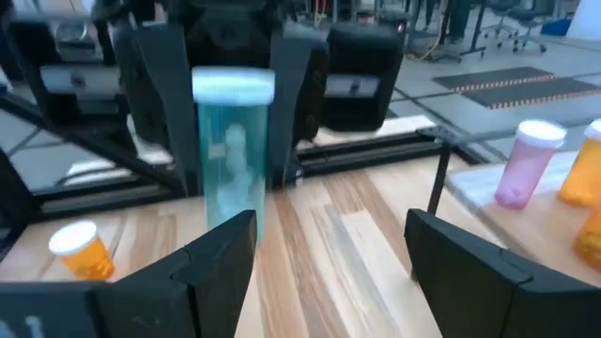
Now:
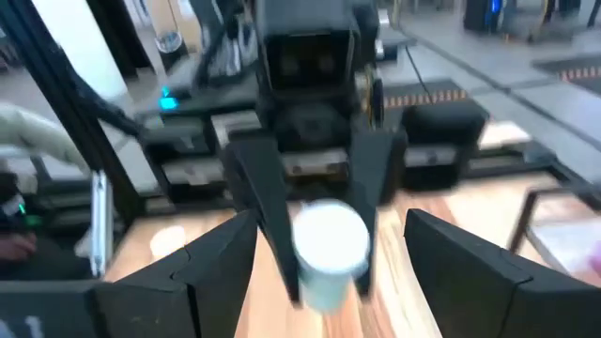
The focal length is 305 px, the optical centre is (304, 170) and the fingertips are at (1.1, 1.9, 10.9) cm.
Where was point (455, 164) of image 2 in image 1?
[377, 98]
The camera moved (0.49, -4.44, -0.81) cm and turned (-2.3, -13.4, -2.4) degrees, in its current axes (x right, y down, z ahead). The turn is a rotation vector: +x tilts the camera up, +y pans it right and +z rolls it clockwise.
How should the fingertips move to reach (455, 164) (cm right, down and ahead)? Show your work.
Same point in image 1: (377, 98)
Lens distortion: small
Corrected for the turn = (377, 98) rotated by (2.3, 13.4, 2.4) degrees = (463, 83)
Disparity in y = 83 - 164 = -81 px
Pixels from centre = 83 - 170 = -87 px
Depth = (focal length * move down - pixels from centre * move ahead) / disparity = (305 * (-4.44) - (-87) * (-0.81)) / (-81) = (-1354.2 - 70.47) / (-81) = -1424.67 / (-81) = 17.6 cm
Right of the camera = (x - centre x) * depth / focal length = (455 - 304) * 17.6 / 305 = 8.7 cm
Down from the camera = (y - centre y) * depth / focal length = (164 - 170) * 17.6 / 305 = -0.3 cm
Offset = (right, down, depth) - fingertips = (8.7, -0.3, 17.6) - (1.1, 1.9, 10.9) = (7.6, -2.2, 6.7) cm
If I closed now, would that point be between the fingertips? no
